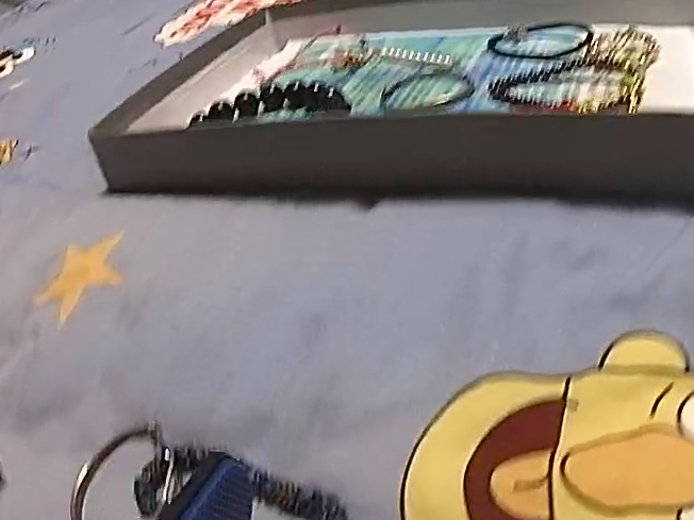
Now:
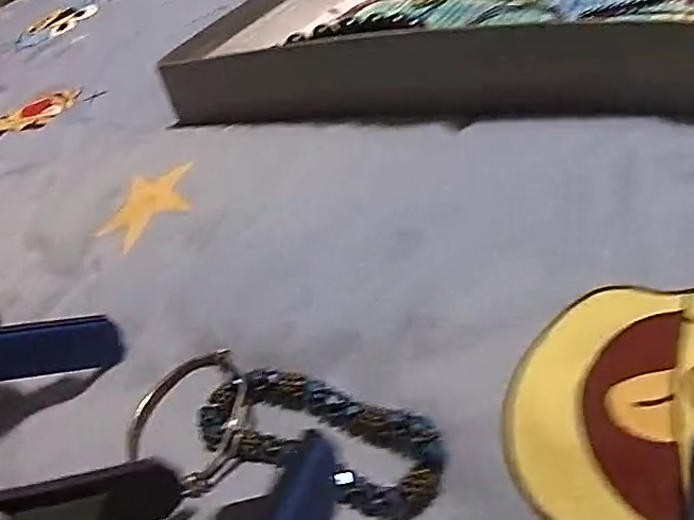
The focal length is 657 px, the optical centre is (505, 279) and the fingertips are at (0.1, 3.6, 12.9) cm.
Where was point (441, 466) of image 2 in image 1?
out of view
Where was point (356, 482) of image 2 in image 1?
out of view
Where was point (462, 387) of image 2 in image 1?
[364, 469]
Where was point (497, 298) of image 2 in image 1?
[395, 384]
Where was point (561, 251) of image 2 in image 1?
[453, 340]
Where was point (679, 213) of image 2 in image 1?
[565, 302]
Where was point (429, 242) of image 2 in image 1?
[336, 328]
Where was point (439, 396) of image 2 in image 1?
[344, 476]
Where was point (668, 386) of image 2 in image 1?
[548, 467]
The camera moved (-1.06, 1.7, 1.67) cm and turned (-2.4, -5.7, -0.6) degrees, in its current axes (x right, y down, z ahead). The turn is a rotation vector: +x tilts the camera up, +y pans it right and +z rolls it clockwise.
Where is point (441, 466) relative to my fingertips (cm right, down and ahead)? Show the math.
In image 1: out of view, so can't triangulate
Estimated depth ≈ 14.3 cm
Right of the camera = (x - centre x) · depth / focal length = (441 - 505) · 14.3 / 657 = -1.4 cm
Down from the camera = (y - centre y) · depth / focal length = (466 - 279) · 14.3 / 657 = 4.1 cm
Offset = (right, down, depth) - fingertips = (-1.4, 4.1, 14.3) - (0.1, 3.6, 12.9) = (-1.5, 0.5, 1.4) cm
If I closed now, would that point be between the fingertips? maybe
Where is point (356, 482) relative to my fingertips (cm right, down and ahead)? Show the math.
In image 1: out of view, so can't triangulate
Estimated depth ≈ 14.7 cm
Right of the camera ≈ -3.5 cm
Down from the camera ≈ 4.8 cm
Offset = (right, down, depth) - fingertips = (-3.5, 4.8, 14.7) - (0.1, 3.6, 12.9) = (-3.6, 1.2, 1.8) cm
If I closed now, would that point be between the fingertips? maybe
